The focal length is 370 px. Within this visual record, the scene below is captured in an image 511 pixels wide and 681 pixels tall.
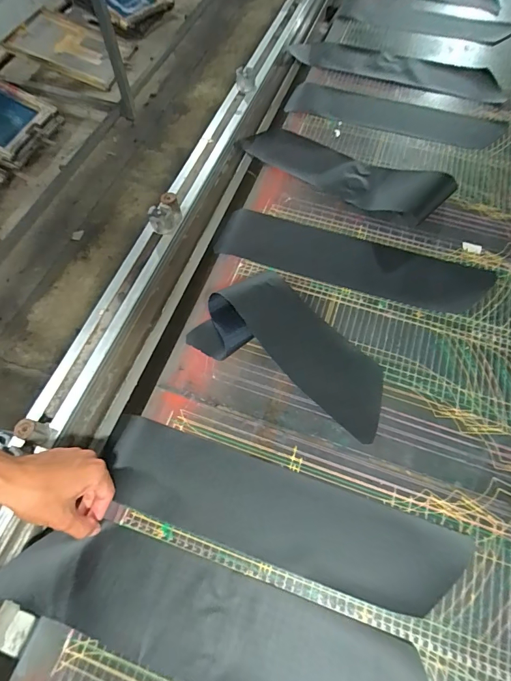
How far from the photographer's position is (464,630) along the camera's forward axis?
1.284ft

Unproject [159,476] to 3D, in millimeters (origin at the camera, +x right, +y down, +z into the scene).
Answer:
(-119, 169, 461)

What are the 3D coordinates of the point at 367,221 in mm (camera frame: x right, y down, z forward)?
(183, -196, 607)

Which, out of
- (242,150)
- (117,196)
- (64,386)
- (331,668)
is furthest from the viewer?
(117,196)

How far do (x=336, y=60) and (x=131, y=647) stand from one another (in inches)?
39.52

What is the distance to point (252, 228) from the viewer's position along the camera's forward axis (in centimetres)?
61.4

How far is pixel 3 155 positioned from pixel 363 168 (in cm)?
165.2

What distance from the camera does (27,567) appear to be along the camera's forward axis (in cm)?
40.7

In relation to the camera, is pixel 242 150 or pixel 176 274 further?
pixel 242 150

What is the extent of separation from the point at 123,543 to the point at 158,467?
0.090 meters

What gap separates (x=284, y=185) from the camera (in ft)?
2.126

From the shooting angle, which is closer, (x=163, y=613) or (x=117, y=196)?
(x=163, y=613)

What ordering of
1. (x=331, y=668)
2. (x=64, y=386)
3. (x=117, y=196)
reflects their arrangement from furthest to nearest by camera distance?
(x=117, y=196)
(x=64, y=386)
(x=331, y=668)

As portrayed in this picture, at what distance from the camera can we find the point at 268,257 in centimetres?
59.0

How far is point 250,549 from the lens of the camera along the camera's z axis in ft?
1.395

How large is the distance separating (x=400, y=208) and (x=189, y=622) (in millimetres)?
634

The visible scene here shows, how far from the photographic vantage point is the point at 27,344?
1351 mm

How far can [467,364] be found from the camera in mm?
514

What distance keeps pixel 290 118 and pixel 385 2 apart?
1.428ft

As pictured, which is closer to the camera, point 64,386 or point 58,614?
point 58,614

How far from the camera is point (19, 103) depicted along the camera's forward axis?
1.695m

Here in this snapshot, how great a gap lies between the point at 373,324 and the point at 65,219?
1485 millimetres

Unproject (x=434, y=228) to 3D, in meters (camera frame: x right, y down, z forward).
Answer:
(0.288, -0.180, 0.596)
